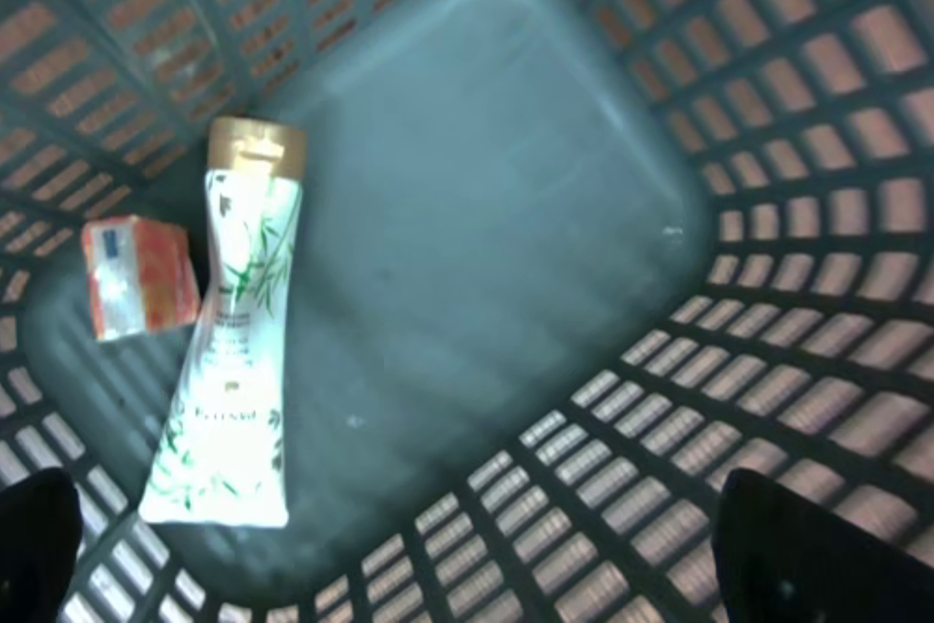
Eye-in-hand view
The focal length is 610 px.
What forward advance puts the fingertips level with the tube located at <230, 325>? 0.182 meters
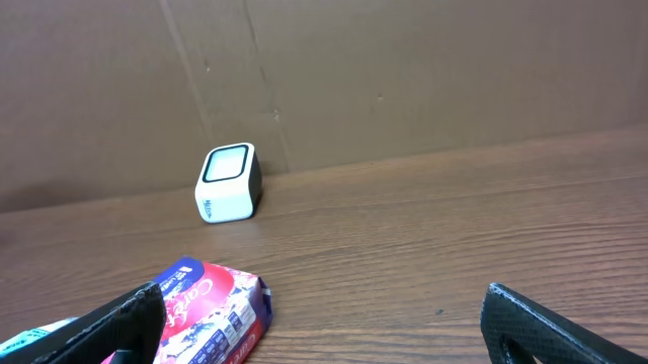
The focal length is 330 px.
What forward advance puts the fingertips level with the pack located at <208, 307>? 0.138 meters
